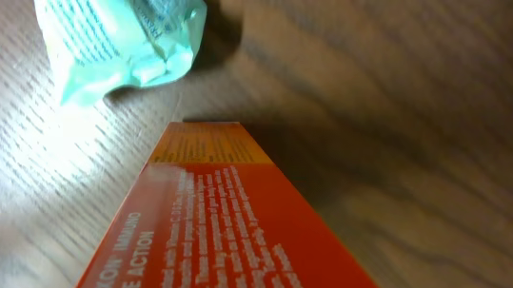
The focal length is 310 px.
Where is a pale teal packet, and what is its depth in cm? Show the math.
Position in the image: (123, 43)
Opposite edges: (48, 52), (196, 52)
Span in the image = 196 − 48 = 148 px
Physical span ≈ 6.3 cm
Distance = focal length × physical span ÷ span in the image = 310 × 6.3 ÷ 148 = 13.2 cm
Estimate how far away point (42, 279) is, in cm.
20.1
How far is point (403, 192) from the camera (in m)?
0.161
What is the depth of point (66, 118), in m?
0.168
